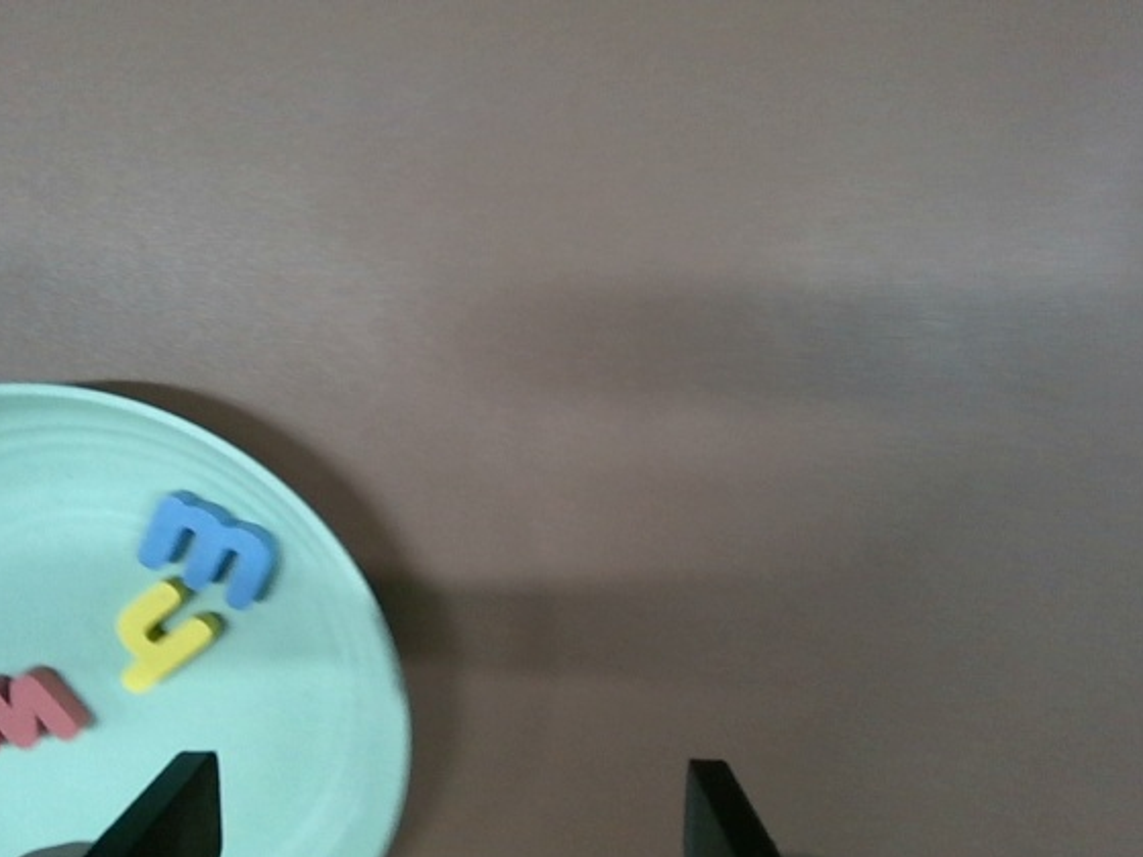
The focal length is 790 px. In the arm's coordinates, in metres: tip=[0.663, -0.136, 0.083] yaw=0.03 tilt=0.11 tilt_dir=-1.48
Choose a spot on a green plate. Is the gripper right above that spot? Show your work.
Green plate: pixel (337, 817)
Spot straight below the gripper: (469, 641)
Offset right in the picture ≈ -0.043 m
Offset up in the picture ≈ -0.053 m
Picture right, in the arm's axes = (cos(yaw), sin(yaw)) = (cos(0.03), sin(0.03)) = (1.000, 0.030)
Picture up, in the arm's axes = (-sin(yaw), cos(yaw)) = (-0.030, 1.000)
Move = offset right × picture right + offset up × picture up = -0.043 × (1.000, 0.030) + (-0.053) × (-0.030, 1.000) = (-0.041, -0.054) m
Goal = tip + move = (0.663, -0.136) + (-0.041, -0.054) = (0.622, -0.190) m
Distance to move = √((-0.041)² + (-0.054)²) = 0.068 m
Lined up (within 0.02 m)? 0.068 ≥ 0.02, so no
